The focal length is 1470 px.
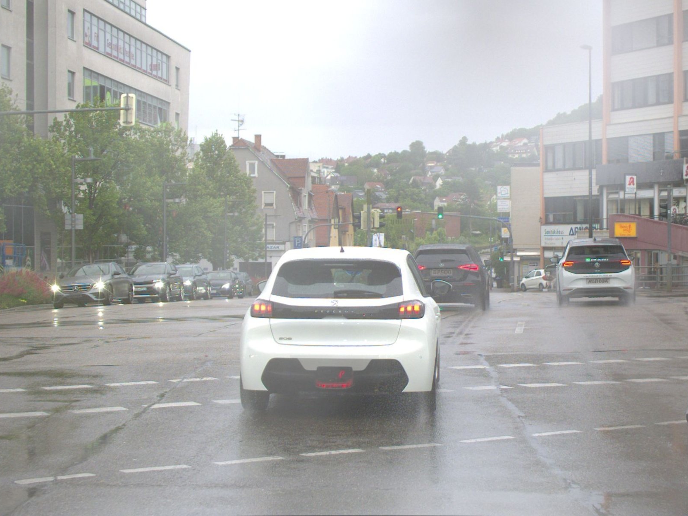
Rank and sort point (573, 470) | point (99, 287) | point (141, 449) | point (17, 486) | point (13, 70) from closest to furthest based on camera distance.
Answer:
point (17, 486)
point (573, 470)
point (141, 449)
point (99, 287)
point (13, 70)

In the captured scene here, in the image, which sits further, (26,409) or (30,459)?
(26,409)

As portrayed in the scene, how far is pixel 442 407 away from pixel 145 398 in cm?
341

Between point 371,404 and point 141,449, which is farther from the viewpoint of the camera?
point 371,404

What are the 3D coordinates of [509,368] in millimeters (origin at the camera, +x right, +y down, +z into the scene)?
(1958, 1297, 17430)

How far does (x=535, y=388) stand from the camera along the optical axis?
1516 cm

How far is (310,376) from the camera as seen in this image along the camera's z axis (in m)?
11.7

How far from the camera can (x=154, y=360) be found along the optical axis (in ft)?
60.1

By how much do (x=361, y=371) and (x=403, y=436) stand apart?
0.60 metres

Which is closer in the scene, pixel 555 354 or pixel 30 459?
pixel 30 459

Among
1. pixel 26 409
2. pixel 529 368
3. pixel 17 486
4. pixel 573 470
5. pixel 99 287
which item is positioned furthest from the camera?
pixel 99 287

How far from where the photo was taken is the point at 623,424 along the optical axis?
12.4 metres

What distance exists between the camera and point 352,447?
11434 millimetres

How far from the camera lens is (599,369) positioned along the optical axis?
17131mm

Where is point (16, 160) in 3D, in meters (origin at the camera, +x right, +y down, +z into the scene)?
(-13.41, -3.98, 60.49)

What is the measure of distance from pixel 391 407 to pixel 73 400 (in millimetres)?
3375

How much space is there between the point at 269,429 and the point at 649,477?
3.25 meters

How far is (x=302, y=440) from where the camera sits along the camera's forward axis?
38.3ft

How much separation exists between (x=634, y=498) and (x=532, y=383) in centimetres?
666

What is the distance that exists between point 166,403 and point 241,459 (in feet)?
12.3

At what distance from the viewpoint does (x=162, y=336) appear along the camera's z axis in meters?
23.5

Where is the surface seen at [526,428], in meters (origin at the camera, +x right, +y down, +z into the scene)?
(1.47, 1.36, 11.86)

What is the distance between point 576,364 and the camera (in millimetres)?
18060
